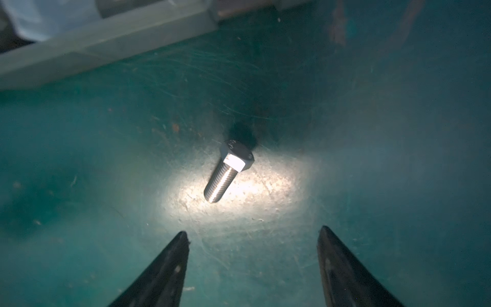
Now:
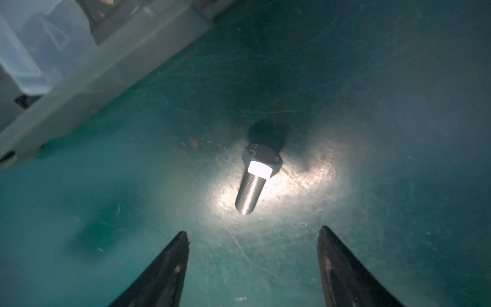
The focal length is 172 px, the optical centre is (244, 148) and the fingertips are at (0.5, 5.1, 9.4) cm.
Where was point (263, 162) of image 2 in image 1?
[238, 156]
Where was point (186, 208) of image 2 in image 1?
[152, 190]
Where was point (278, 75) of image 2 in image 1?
[264, 86]
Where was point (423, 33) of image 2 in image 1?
[375, 82]
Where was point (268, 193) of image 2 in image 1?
[235, 187]
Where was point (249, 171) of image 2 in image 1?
[225, 162]
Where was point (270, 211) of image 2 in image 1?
[234, 205]
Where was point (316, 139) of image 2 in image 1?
[285, 147]
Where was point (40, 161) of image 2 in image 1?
out of view
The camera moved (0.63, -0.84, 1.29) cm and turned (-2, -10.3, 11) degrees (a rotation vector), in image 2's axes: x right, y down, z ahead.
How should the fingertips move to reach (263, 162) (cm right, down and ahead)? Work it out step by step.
Same point in image 1: (238, 156)
Lens distortion: small
With the camera's turn undone = (238, 156) rotated by (2, 10.3, -11) degrees = (270, 148)
Parallax in y = 148 − 162 = -14 px
Pixels from centre = 148 − 148 = 0 px
Depth = (focal length × move down − pixels from centre × move ahead) ÷ parallax = (172 × (-0.84) − 0 × 1.29) ÷ (-14) = (-144.48 − 0) ÷ (-14) = -144.48 ÷ (-14) = 10.3 cm
Right of the camera ≈ 1.2 cm
Down from the camera ≈ 0.7 cm
From the fingertips = (right, down, depth) − fingertips = (1.2, 0.7, 10.3) − (0.5, 5.1, 9.4) = (0.7, -4.4, 0.9) cm
If I closed now, would that point be between the fingertips? no
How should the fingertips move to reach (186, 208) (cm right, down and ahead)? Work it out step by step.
Same point in image 1: (152, 190)
Lens distortion: small, but non-square pixels can throw off triangulation
Depth ≈ 15.1 cm
Right of the camera ≈ -5.1 cm
Down from the camera ≈ 4.8 cm
From the fingertips = (right, down, depth) − fingertips = (-5.1, 4.8, 15.1) − (0.5, 5.1, 9.4) = (-5.6, -0.3, 5.7) cm
If I closed now, would that point be between the fingertips? no
